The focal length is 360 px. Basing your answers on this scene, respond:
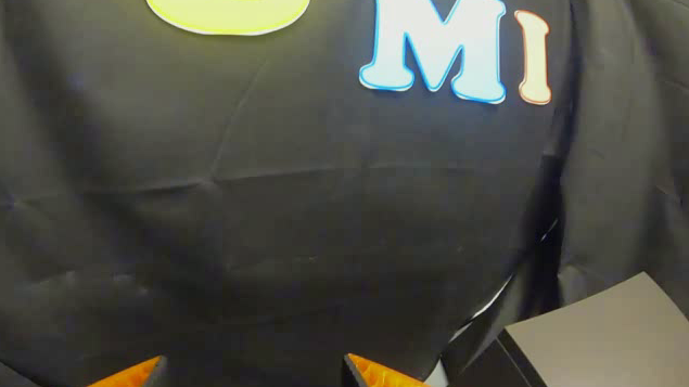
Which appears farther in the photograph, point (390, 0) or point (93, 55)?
point (390, 0)

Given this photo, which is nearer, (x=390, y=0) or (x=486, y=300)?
(x=390, y=0)

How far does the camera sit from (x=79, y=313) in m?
0.486

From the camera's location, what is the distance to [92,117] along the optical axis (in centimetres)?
41.4

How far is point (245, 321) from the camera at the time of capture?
68.8 centimetres

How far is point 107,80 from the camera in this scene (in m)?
0.410

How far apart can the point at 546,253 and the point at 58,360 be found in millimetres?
1434

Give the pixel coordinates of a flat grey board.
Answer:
[610,365]

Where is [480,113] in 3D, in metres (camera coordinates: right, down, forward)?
(0.323, -0.213, 0.768)

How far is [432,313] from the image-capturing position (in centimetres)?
97.1

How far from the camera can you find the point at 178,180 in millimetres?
522

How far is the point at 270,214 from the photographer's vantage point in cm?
62.6

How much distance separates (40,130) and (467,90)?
0.809 metres

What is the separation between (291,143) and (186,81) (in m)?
0.213

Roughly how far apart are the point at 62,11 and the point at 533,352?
71.9cm

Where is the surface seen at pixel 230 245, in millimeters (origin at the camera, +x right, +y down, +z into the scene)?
(-203, 107, 609)

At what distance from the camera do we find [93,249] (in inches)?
18.81
